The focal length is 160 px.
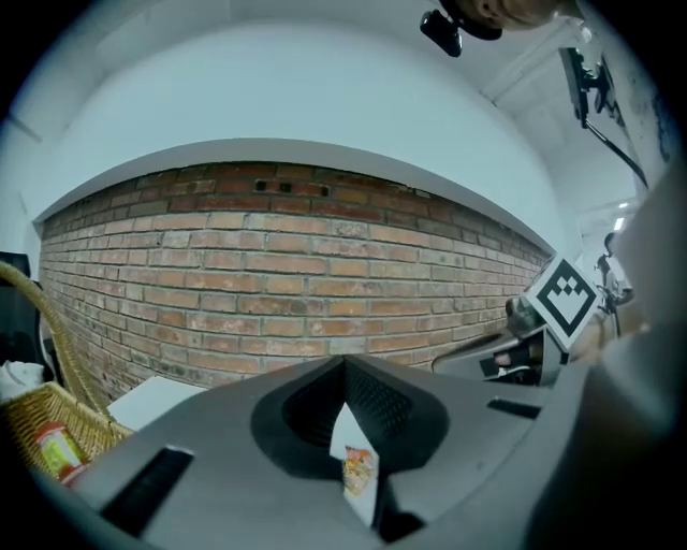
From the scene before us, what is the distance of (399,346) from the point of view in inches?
19.69

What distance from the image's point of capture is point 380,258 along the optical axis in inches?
19.67

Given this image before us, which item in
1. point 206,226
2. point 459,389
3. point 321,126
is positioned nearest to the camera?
point 459,389

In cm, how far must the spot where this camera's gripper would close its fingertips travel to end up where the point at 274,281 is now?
37.4

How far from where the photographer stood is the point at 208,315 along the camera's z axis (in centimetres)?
37.9

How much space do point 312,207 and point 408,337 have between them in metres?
0.520

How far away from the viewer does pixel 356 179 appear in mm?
494

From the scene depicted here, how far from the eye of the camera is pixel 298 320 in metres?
0.436

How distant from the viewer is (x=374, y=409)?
0.237ft

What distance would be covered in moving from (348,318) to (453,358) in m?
0.340

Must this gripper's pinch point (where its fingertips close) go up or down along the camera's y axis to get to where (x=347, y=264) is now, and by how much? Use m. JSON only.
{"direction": "up", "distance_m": 0.087}

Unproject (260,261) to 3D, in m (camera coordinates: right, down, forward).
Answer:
(-0.227, -0.040, 0.421)

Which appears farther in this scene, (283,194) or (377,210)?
(377,210)

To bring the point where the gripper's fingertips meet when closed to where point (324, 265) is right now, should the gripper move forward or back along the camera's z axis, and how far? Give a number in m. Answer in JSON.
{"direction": "forward", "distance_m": 0.349}

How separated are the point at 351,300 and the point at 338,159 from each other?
402mm

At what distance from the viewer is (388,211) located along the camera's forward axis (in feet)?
1.686

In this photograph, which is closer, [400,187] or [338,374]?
[338,374]

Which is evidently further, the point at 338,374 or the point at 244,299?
the point at 244,299

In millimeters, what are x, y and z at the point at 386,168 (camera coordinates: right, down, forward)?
(130, -316, 415)

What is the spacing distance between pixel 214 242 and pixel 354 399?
514 mm

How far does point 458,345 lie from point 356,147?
793 mm

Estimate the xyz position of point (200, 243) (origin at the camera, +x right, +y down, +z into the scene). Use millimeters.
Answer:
(-416, -96, 382)

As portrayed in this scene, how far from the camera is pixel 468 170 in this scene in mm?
448

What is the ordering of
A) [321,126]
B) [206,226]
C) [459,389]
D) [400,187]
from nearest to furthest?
[459,389]
[321,126]
[206,226]
[400,187]

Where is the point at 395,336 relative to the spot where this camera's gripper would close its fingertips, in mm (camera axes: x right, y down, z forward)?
(165, 145, 388)

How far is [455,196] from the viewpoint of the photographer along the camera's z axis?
1.621 feet

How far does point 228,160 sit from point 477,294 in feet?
3.455
